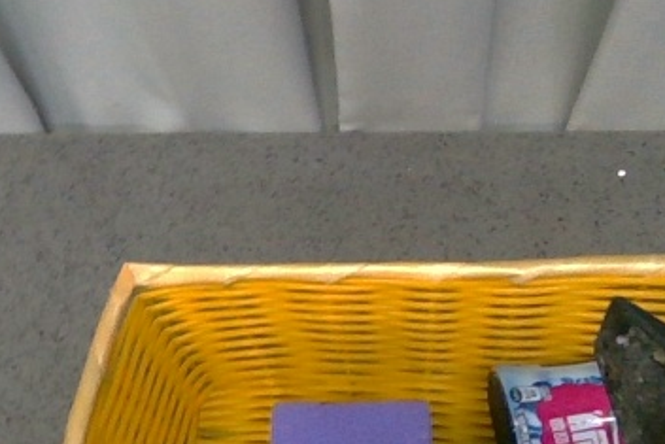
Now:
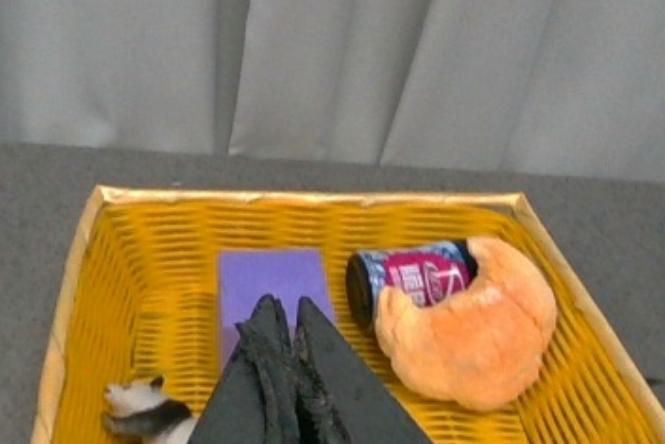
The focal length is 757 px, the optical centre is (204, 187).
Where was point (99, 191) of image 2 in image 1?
[128, 270]
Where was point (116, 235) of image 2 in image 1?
[156, 329]
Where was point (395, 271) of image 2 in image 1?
[561, 424]
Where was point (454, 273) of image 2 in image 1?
out of view
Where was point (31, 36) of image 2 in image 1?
[53, 12]
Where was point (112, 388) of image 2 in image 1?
out of view
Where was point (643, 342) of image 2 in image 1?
out of view
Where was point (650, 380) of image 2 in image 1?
out of view
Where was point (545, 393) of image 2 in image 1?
out of view
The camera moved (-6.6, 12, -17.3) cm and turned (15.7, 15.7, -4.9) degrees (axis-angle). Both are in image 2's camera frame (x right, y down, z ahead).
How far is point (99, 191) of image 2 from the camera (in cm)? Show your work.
Same point in image 1: (128, 270)
Lens distortion: small
With the camera's turn undone = (128, 270) rotated by (-15.7, -15.7, 4.9) degrees = (-127, 490)
Shift in y = 490 - 191 = 299 px
Pixels from centre = 490 - 187 = 303 px
Depth = (focal length * move down - pixels from centre * move ahead) / shift = (757 * 12 - 303 * (-17.3)) / 299 = (9084 - (-5241.9)) / 299 = 14325.9 / 299 = 47.9 cm
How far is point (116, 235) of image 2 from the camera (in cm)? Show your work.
Same point in image 1: (156, 329)
Lens distortion: small
With the camera's turn undone = (156, 329) rotated by (-15.7, -15.7, 4.9) degrees = (-103, 565)
Shift in y = 565 - 235 = 330 px
Pixels from centre = 565 - 187 = 378 px
Depth = (focal length * move down - pixels from centre * move ahead) / shift = (757 * 12 - 378 * (-17.3)) / 330 = (9084 - (-6539.4)) / 330 = 15623.4 / 330 = 47.3 cm
